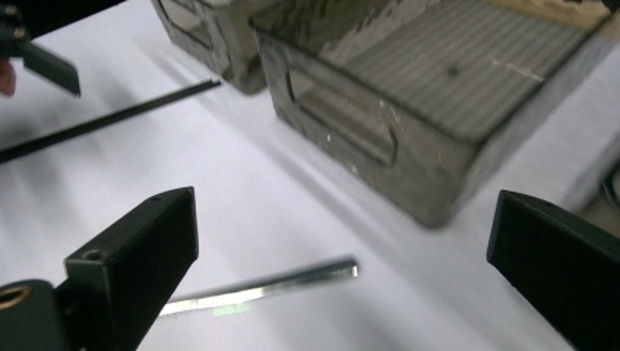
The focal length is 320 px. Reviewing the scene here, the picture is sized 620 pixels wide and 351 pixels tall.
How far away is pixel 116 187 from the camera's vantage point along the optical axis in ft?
0.75

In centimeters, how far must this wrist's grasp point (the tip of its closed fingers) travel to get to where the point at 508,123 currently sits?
7.5

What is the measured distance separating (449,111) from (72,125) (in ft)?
1.03

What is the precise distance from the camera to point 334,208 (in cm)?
19.6

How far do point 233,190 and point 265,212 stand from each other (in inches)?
1.18

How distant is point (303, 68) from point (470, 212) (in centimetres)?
12.5

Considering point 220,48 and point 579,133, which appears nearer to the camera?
point 579,133

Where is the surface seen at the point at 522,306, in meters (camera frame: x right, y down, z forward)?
(0.102, 0.063, 0.151)

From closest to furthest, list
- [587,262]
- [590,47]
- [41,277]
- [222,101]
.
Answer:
[587,262]
[590,47]
[41,277]
[222,101]

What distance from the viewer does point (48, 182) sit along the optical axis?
0.794 feet

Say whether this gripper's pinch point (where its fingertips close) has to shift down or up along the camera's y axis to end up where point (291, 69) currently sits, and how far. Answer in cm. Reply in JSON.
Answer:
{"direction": "up", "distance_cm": 6.8}

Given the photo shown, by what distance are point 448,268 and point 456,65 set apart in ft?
0.57

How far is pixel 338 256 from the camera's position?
17.7cm

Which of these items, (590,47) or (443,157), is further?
(590,47)

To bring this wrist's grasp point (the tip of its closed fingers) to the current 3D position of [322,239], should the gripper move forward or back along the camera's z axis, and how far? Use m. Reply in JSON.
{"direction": "forward", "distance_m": 0.072}

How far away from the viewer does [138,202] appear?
21.9 cm

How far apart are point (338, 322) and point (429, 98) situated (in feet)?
0.57

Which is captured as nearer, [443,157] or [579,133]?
[443,157]

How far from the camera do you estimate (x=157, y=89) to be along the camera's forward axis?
294 mm

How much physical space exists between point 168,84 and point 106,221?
0.14 metres

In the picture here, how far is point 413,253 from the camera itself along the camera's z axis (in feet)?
0.57

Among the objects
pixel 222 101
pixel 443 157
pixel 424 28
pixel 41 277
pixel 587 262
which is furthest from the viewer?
pixel 424 28

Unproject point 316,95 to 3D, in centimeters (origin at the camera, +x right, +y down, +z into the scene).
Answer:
(0.5, -6.4, 25.5)

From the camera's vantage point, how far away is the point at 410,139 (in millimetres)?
141

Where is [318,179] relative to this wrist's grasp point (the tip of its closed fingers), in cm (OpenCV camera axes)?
(-0.3, -0.4, 9.8)

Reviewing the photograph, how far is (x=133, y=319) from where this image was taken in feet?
0.20

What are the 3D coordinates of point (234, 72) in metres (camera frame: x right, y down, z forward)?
(-0.061, -0.083, 0.257)
